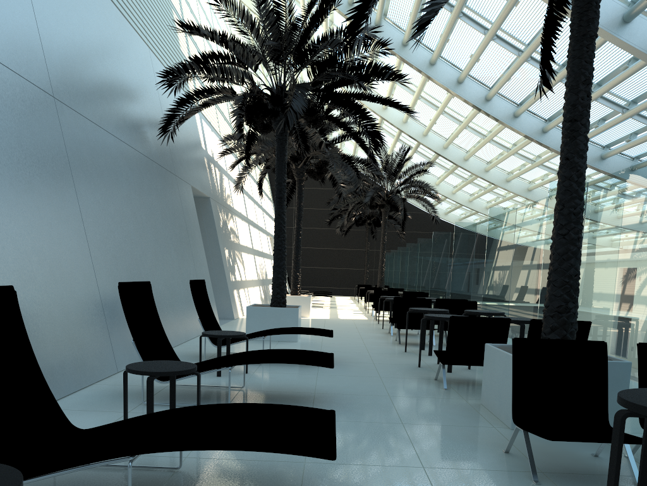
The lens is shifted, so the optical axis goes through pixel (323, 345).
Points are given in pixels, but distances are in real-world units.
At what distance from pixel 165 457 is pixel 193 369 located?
0.83 meters

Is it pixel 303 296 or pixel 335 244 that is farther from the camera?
pixel 335 244

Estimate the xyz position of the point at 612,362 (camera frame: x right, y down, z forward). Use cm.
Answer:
(251, 15, 478)

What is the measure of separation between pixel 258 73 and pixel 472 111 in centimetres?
2022

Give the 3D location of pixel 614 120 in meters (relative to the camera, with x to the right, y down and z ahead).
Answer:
(7.25, -5.60, 13.72)

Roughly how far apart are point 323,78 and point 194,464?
27.5ft

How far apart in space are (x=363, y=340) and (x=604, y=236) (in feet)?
17.6

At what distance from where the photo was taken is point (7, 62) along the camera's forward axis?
216 inches

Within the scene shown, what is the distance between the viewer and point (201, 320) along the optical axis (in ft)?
25.5

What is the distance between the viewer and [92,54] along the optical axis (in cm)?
786

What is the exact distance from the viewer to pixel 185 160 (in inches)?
491

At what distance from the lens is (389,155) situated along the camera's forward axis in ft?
71.8

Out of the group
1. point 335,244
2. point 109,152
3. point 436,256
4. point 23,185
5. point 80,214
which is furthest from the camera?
point 335,244

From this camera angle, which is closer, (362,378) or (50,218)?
(50,218)

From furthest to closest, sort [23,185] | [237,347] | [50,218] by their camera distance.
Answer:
[237,347] → [50,218] → [23,185]

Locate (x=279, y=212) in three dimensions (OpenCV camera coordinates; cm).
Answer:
(-86, -260, 1077)

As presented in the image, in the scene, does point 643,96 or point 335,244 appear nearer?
point 643,96

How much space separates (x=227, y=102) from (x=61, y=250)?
17.8 metres

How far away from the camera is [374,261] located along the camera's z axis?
35.3m

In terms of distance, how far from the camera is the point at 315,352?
600 cm

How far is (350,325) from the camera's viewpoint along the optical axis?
14.5 m

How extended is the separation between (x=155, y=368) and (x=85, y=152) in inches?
162

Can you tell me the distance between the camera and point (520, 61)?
13.2 meters
